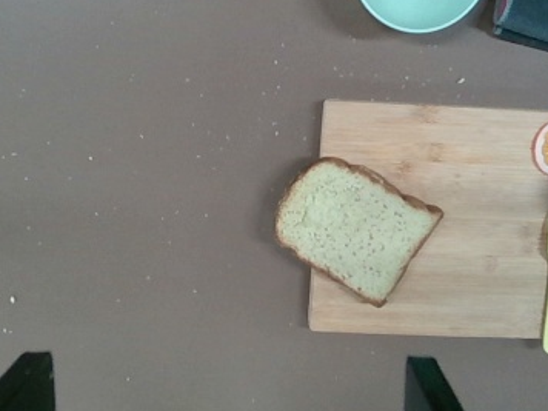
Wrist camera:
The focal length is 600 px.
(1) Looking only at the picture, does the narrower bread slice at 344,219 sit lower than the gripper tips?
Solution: No.
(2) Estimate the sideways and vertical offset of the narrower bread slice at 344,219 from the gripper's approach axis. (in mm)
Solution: Move 81 mm right and 49 mm down.
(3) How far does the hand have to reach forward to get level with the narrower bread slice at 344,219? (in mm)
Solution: Looks like 399 mm.
